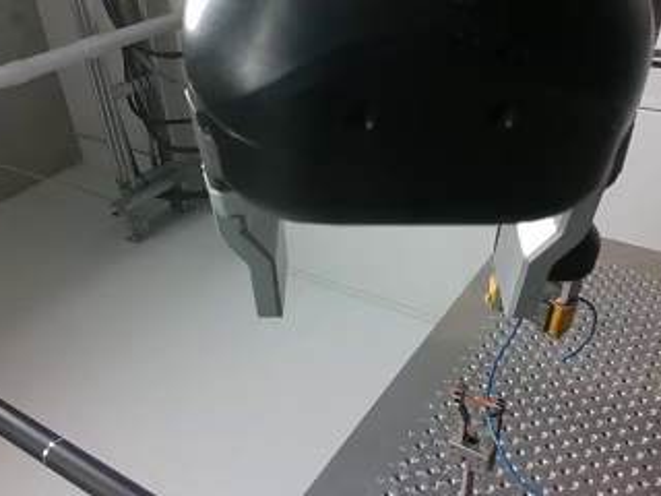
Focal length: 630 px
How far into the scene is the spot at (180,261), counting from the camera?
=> Close to 207.3 centimetres.
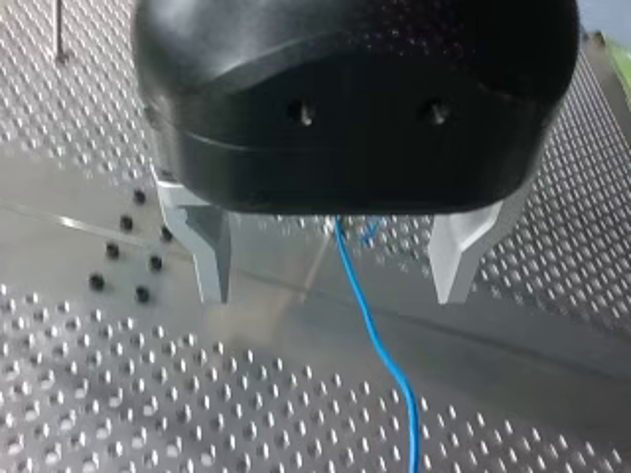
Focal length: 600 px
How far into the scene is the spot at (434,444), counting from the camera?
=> Close to 38.3 centimetres.
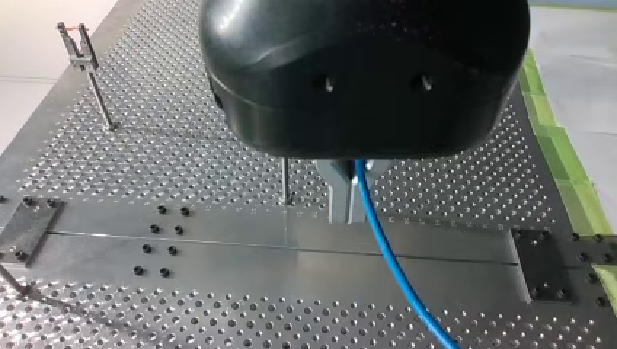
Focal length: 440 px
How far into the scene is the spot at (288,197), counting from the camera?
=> Close to 58.9 centimetres.
